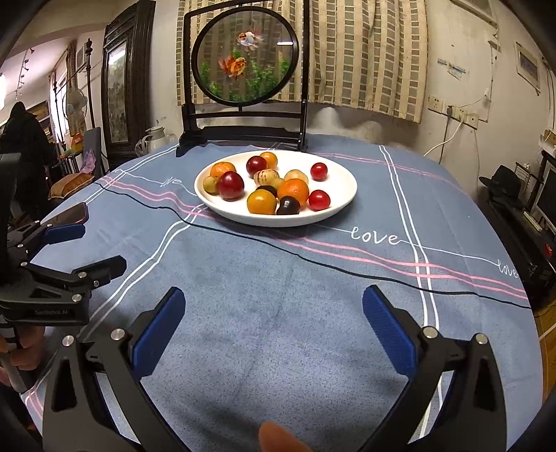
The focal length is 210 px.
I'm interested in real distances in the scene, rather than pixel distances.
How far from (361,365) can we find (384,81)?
101.4 cm

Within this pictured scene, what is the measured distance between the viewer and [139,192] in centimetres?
35.5

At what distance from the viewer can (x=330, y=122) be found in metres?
1.020

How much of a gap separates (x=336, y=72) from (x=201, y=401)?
3.790 ft

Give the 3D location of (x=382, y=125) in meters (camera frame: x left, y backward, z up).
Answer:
(-0.559, -0.928, 0.530)

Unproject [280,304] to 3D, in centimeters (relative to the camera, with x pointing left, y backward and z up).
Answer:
(-0.5, -18.2, -6.9)

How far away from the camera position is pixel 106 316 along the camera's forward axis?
150 mm

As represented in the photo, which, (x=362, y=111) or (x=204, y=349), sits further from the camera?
(x=362, y=111)

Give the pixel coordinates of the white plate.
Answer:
(342, 195)

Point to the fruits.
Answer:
[275, 186]

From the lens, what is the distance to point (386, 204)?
0.309m

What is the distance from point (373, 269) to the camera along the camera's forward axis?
0.207m

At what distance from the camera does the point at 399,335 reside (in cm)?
6.7

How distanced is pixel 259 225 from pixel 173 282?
4.54 inches

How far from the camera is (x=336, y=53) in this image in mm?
749

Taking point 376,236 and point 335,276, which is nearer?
point 335,276

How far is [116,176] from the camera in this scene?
1.345 feet

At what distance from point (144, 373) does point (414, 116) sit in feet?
3.668

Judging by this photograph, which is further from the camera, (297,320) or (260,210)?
(260,210)
